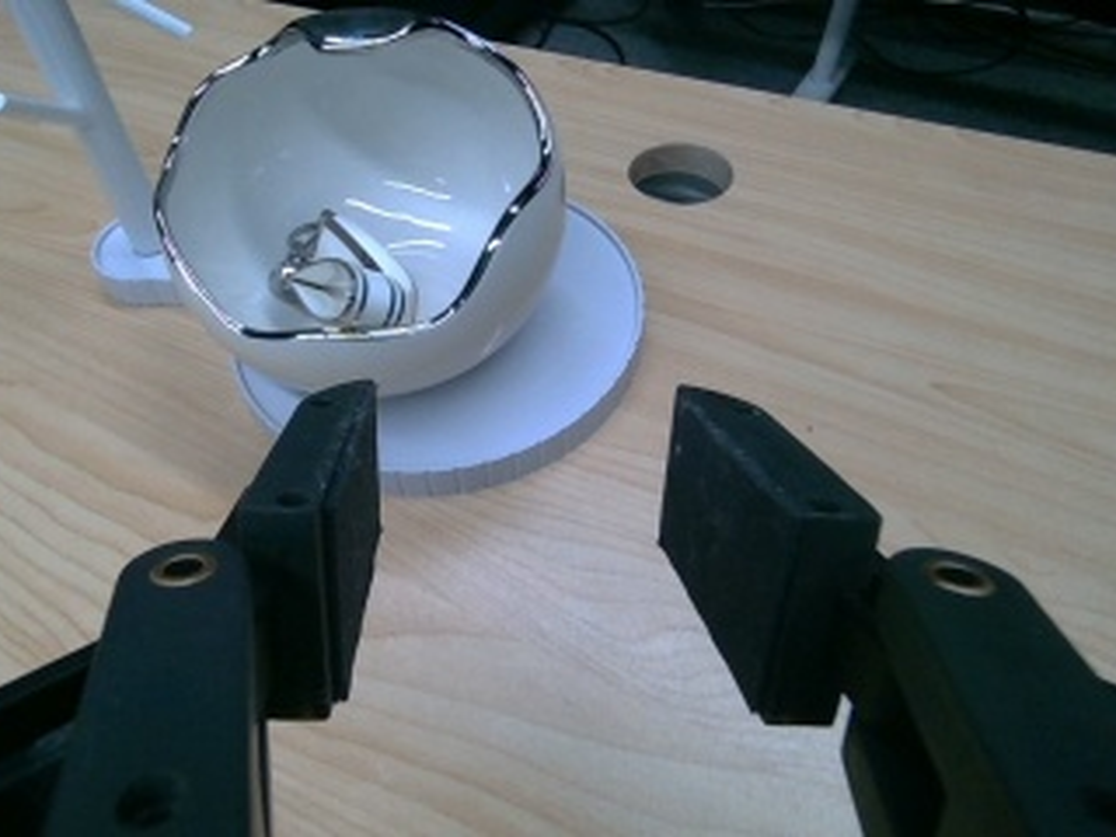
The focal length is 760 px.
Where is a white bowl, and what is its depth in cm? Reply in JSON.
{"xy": [374, 123], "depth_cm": 29.9}
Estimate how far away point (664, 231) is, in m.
0.347
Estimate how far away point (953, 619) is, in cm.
6.3
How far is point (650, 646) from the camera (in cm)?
23.2
